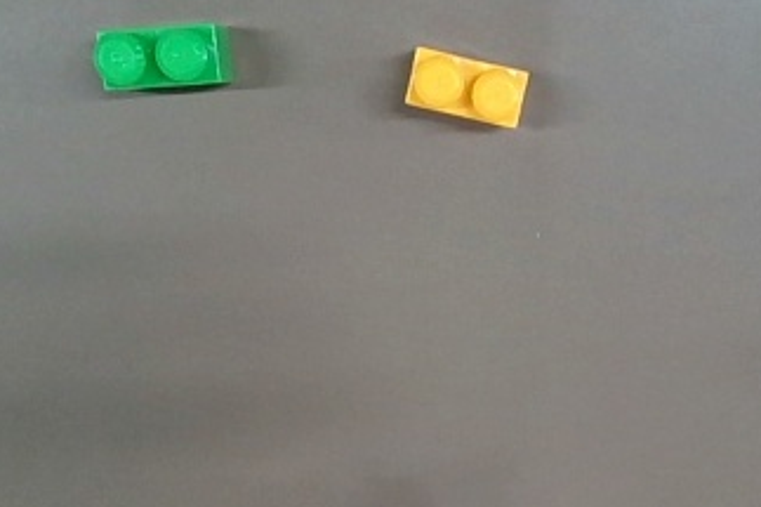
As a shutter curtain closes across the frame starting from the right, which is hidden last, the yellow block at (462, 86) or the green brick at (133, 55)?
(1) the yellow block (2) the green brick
2
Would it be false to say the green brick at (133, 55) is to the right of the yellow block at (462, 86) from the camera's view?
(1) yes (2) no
1
